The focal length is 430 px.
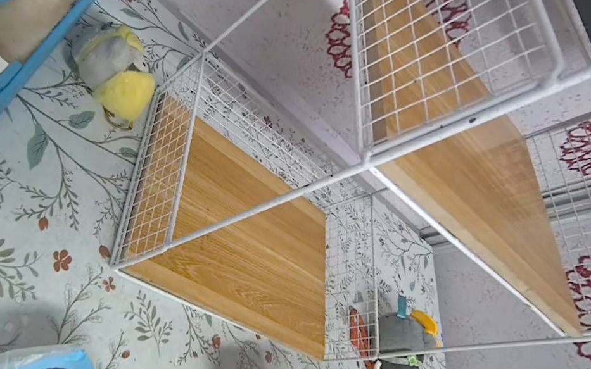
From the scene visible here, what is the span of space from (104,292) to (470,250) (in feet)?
0.880

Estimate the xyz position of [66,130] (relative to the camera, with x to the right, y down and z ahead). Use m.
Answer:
(-0.203, -0.045, 0.344)

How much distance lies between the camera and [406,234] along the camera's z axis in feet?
2.731

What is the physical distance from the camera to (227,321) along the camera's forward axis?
16.85 inches

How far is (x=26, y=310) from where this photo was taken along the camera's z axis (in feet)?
0.899

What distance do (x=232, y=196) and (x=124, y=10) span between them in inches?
8.91

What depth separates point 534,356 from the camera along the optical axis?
0.809m

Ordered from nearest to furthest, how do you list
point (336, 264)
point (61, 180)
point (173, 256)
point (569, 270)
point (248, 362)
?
point (61, 180)
point (173, 256)
point (248, 362)
point (336, 264)
point (569, 270)

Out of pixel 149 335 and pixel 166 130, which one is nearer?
pixel 149 335

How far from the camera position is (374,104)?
0.223 metres

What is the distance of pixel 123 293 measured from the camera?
342 millimetres

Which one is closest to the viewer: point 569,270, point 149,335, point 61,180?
point 61,180

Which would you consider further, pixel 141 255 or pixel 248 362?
pixel 248 362

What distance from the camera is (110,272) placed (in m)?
0.337

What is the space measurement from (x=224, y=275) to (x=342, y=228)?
27.0 centimetres

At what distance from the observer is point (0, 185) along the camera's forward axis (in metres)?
0.284

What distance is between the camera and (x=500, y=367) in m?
0.826

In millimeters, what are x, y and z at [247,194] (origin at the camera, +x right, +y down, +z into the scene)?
(-59, 11, 485)

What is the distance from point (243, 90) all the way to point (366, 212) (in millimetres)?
287

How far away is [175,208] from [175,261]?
88mm

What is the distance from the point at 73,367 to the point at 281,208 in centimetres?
31.8

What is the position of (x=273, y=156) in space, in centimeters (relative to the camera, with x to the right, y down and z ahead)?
(-3.6, -3.5, 58.3)

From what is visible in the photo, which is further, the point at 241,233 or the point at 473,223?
the point at 241,233
